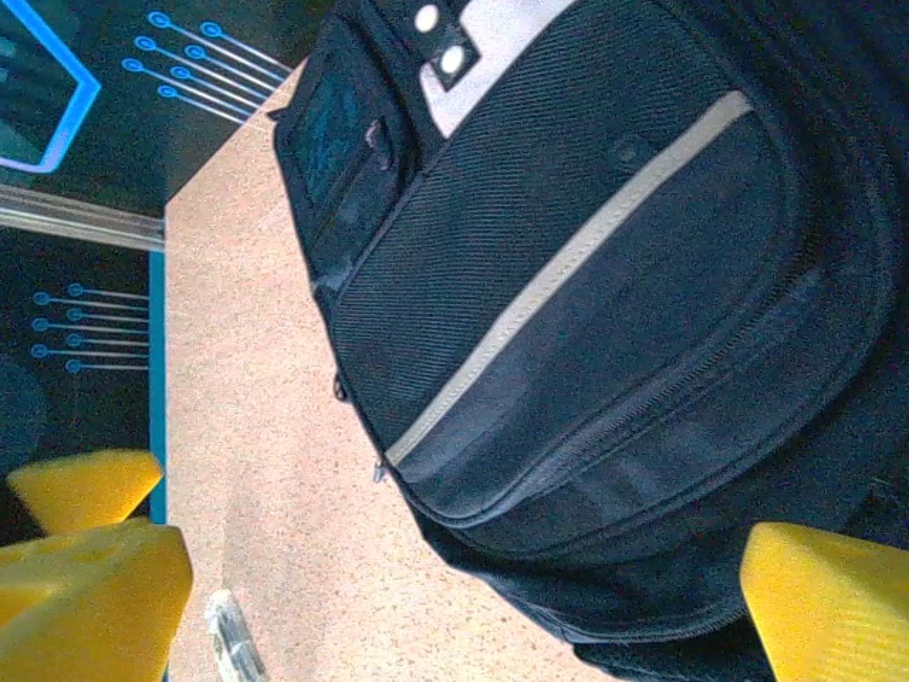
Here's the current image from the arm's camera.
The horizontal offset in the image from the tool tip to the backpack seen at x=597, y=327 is 5.2 centimetres to the right.
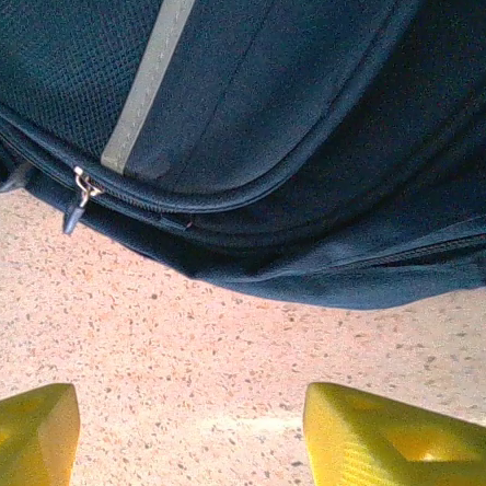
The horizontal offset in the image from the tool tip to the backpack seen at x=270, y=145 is 2.4 centimetres to the right.
